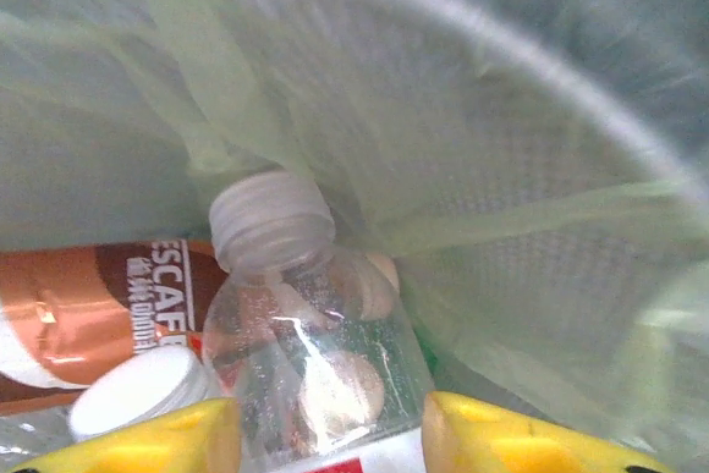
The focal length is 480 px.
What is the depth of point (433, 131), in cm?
8.4
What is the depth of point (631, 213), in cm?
6.7
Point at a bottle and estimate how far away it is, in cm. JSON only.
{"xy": [309, 341], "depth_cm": 12.6}
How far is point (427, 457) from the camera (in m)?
0.091
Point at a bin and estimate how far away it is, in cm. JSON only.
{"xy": [498, 114], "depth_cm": 7.2}
